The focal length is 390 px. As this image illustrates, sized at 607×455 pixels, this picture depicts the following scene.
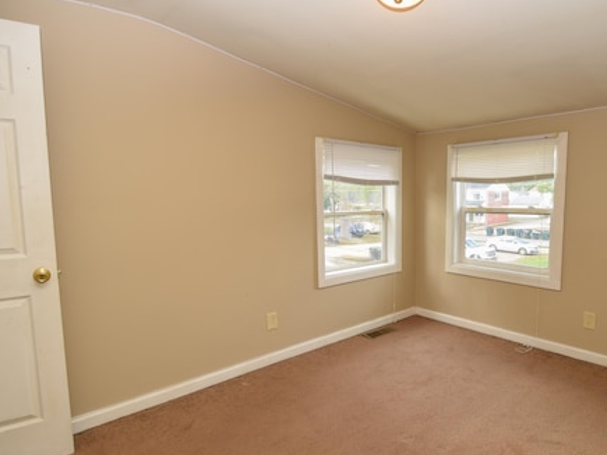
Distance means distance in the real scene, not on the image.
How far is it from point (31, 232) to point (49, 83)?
2.67 ft

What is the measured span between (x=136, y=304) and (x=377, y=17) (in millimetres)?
2194

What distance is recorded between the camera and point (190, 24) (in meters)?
2.51

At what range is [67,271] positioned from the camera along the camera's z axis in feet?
7.84

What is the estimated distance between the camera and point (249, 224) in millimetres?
2992

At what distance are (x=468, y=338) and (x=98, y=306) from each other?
9.57 feet

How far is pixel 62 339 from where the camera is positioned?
220 centimetres

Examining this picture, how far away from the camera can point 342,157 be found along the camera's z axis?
3.43 meters

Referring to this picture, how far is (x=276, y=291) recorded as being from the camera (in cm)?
316

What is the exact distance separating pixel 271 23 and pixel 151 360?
2.20m

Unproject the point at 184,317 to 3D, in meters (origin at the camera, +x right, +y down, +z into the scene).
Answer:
(-0.77, 0.61, 2.77)

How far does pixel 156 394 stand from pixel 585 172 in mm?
3449

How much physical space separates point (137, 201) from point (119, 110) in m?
0.54

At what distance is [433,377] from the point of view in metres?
2.75

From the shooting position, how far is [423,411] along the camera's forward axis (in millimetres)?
2343

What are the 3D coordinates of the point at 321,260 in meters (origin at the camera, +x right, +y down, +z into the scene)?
(0.18, 0.28, 3.36)

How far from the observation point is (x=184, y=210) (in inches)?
107

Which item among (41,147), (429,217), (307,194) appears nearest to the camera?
(41,147)

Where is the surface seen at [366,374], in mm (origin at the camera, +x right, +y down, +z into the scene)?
(485, 1106, 2874)

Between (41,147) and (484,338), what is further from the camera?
(484,338)

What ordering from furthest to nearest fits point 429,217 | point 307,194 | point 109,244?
point 429,217, point 307,194, point 109,244

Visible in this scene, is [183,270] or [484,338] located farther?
[484,338]

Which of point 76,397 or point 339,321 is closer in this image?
point 76,397
